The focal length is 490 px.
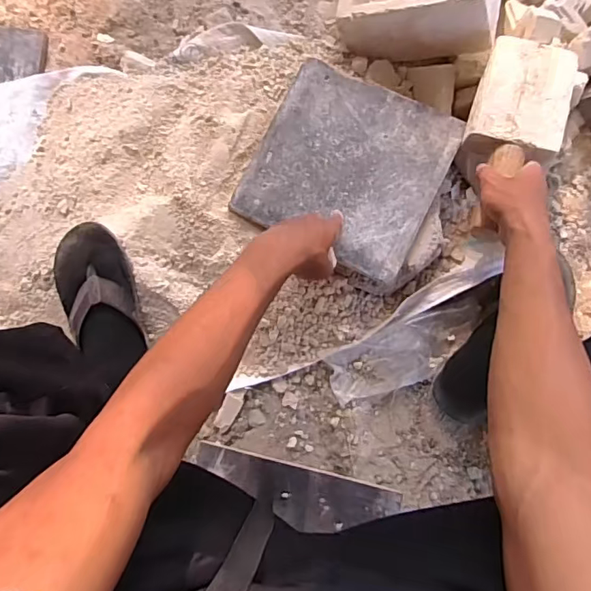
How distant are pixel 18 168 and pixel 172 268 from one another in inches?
11.46

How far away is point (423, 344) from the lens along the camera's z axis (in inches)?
27.84

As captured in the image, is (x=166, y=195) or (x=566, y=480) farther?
(x=166, y=195)

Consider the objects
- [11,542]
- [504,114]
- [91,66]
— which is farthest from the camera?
[91,66]

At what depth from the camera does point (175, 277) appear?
2.201 feet

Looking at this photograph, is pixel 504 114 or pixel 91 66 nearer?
pixel 504 114

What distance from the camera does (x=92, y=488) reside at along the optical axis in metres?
0.289

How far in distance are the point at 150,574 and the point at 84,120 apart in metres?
0.621

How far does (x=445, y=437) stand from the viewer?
71.4 centimetres

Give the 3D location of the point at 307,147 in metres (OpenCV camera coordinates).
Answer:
(0.014, -0.205, 0.663)

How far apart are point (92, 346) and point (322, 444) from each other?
0.344 m

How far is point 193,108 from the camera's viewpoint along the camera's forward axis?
2.272 ft

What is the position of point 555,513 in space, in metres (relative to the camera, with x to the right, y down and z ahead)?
(0.171, 0.142, 0.344)

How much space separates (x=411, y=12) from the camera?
0.627 meters

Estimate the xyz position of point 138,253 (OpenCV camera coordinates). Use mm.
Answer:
(-212, -59, 651)

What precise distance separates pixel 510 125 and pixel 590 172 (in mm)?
232

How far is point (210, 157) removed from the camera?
2.158 feet

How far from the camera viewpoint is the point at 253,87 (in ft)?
2.221

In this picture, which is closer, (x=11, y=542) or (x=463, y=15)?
(x=11, y=542)

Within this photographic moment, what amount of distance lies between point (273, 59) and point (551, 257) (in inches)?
18.44

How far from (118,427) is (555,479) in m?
0.302

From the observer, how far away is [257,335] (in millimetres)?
691

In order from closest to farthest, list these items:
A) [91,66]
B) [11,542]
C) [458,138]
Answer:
[11,542] → [458,138] → [91,66]
